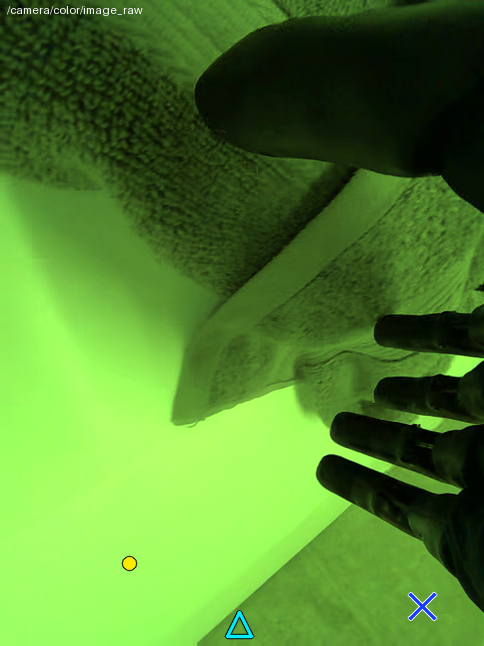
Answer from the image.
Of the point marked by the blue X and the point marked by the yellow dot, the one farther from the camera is the point marked by the blue X.
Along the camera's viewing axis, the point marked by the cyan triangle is 61.5 centimeters out.
